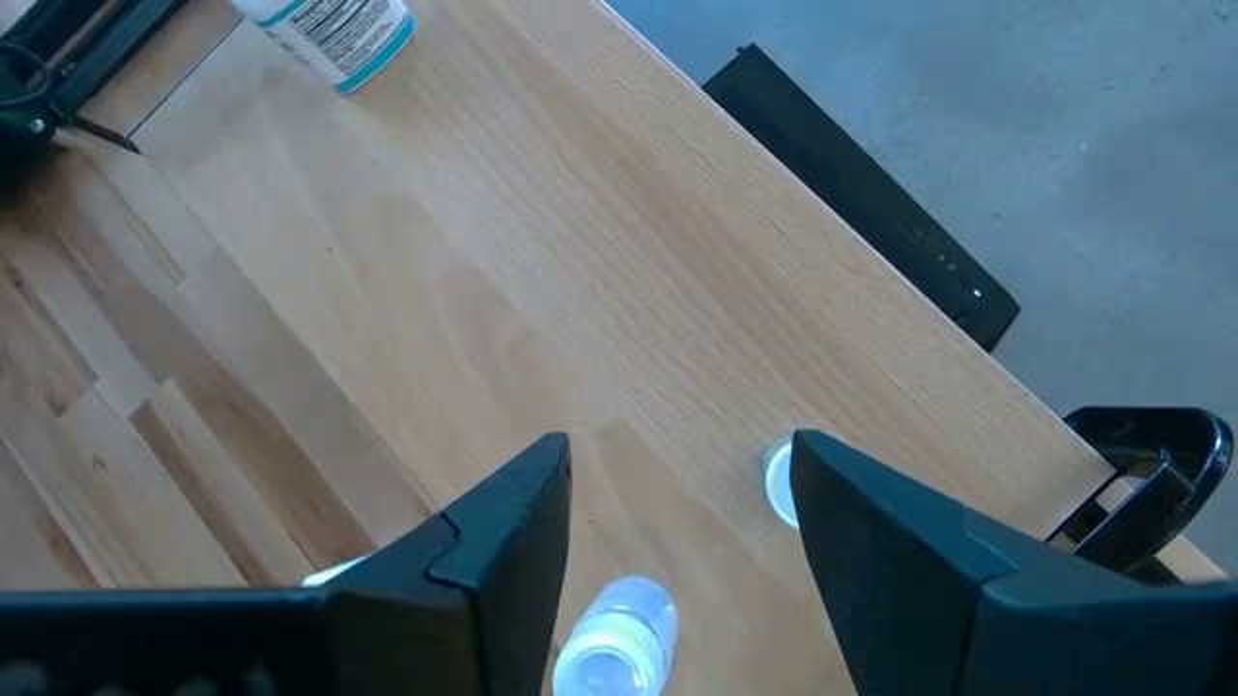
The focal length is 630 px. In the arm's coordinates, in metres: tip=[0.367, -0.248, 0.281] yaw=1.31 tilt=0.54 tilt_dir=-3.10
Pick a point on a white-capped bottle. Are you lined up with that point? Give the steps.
White-capped bottle: at (345, 35)
Spot straight below the gripper: (720, 453)
Offset right in the picture: about -0.147 m
Offset up in the picture: about 0.168 m
Picture right, in the arm's axes = (cos(yaw), sin(yaw)) = (cos(1.31), sin(1.31)) = (0.258, 0.966)
Picture up, in the arm's axes = (-sin(yaw), cos(yaw)) = (-0.966, 0.258)
Move = offset right * picture right + offset up * picture up = -0.147 * (0.258, 0.966) + 0.168 * (-0.966, 0.258) = (-0.200, -0.099) m
Goal = tip + move = (0.367, -0.248) + (-0.200, -0.099) = (0.167, -0.347) m
Distance to move = sqrt((-0.200)^2 + (-0.099)^2) = 0.223 m
Lined up (within 0.02 m)? 0.223 >= 0.02, so no
